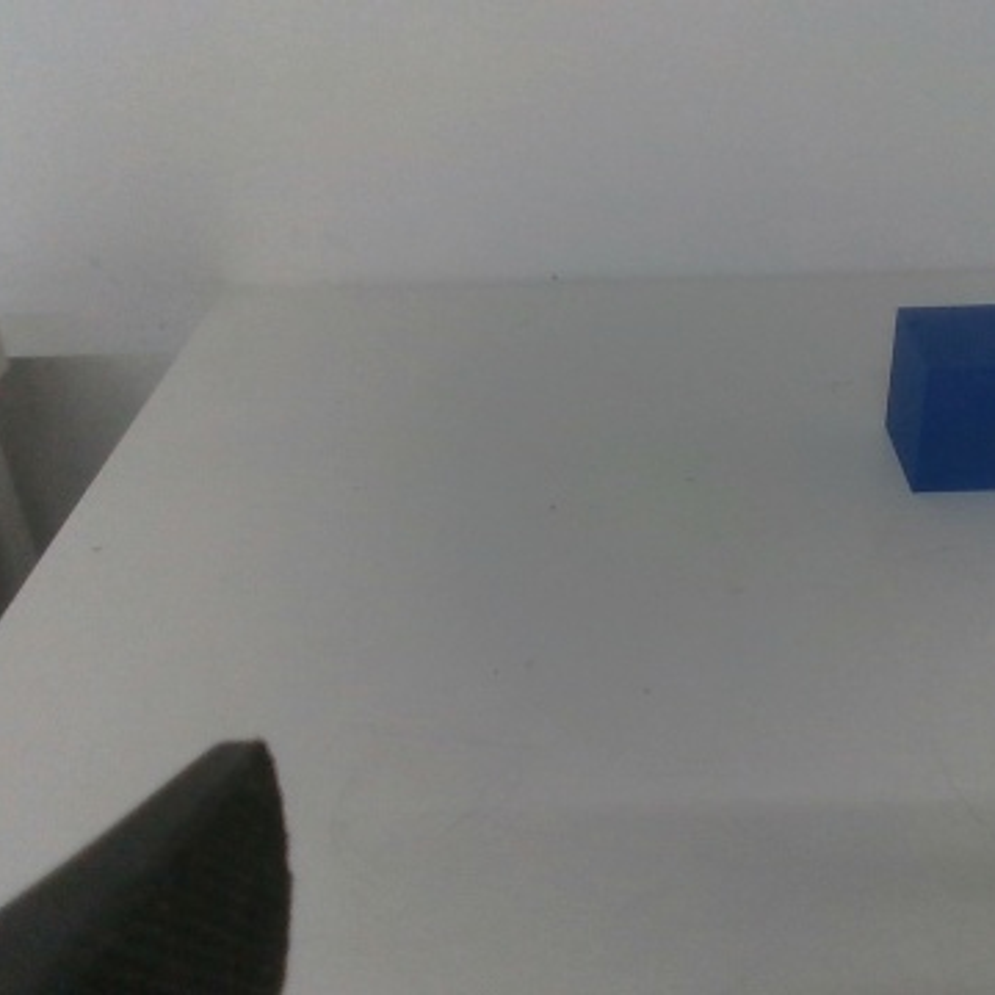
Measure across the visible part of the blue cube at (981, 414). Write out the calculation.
Real size ~ 6.8 cm
Endpoints: (981, 308), (981, 487)
Size in pixels = 487 - 308 = 179 px
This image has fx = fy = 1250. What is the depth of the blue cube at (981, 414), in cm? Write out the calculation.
Depth = focal length * real size / size in pixels = 1250 * 6.8 / 179 = 47.5 cm
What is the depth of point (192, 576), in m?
0.433
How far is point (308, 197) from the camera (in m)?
0.613
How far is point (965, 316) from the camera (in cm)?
47.1
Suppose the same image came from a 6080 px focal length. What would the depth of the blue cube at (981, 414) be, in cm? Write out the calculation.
Depth = focal length * real size / size in pixels = 6080 * 6.8 / 179 = 231.0 cm
